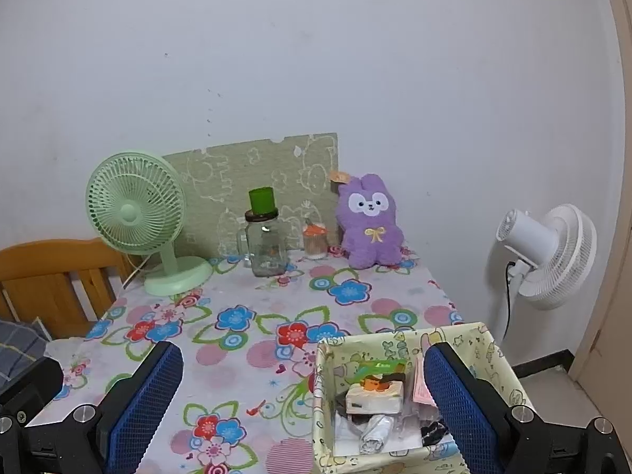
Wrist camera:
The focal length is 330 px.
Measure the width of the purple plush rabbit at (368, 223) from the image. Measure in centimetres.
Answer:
roughly 13 centimetres
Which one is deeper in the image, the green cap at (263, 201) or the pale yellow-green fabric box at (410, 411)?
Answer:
the green cap
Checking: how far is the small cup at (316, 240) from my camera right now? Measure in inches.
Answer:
roughly 29 inches
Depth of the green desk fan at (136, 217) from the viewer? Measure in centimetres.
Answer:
roughly 55 centimetres
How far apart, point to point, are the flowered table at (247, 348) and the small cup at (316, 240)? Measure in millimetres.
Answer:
roughly 324 millimetres
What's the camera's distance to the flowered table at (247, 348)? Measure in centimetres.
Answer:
roughly 49 centimetres
